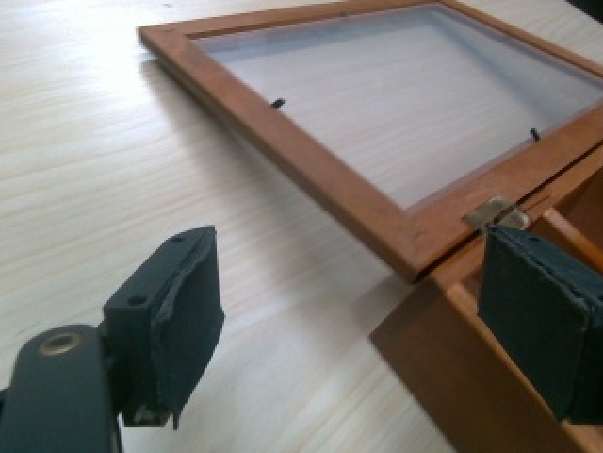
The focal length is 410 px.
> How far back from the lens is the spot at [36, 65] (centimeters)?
20.4 cm from the camera.
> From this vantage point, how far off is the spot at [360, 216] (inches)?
Close to 5.6 in.
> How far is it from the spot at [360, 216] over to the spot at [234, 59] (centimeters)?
Best guess: 15.4 cm.
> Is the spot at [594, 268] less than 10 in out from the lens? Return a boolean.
true
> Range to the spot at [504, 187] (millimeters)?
Somewhere near 159 mm.
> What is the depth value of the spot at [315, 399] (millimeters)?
Approximately 146 mm.
